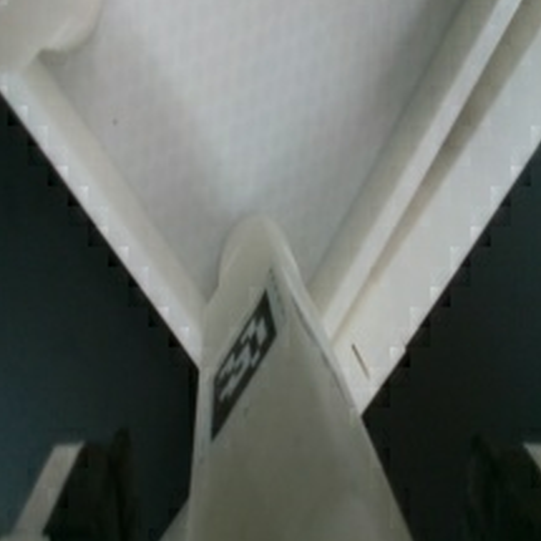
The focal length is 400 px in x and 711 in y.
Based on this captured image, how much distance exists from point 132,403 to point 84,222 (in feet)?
0.163

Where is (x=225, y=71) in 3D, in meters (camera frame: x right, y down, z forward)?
(-0.019, -0.046, 0.163)

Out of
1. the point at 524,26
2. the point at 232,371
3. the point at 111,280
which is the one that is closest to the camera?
the point at 232,371

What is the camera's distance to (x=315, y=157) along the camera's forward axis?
0.563 ft

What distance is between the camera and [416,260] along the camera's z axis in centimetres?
15.4

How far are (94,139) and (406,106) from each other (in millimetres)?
131

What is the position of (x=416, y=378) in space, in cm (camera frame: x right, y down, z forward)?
(7.1, 3.0, 19.4)

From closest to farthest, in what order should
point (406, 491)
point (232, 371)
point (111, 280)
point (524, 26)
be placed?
point (232, 371) < point (524, 26) < point (111, 280) < point (406, 491)

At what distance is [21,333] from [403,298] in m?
0.159

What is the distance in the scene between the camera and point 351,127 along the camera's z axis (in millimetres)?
171

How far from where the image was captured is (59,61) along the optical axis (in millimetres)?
155

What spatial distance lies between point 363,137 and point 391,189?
0.080 ft

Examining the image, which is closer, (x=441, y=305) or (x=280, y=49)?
(x=280, y=49)

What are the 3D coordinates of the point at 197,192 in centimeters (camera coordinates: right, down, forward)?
(-3.1, -1.9, 16.8)

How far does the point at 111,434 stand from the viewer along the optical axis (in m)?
0.182

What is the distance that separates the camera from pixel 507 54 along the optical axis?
0.491 ft

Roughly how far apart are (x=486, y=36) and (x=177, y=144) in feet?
0.403

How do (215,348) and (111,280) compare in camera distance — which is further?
(111,280)

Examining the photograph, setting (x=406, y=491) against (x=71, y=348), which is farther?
(x=406, y=491)

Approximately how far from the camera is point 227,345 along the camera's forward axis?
9.7 centimetres

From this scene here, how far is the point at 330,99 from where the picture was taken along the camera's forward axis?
6.65 inches

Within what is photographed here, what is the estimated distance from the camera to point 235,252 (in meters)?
0.160

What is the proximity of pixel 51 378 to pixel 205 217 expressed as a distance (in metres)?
0.078
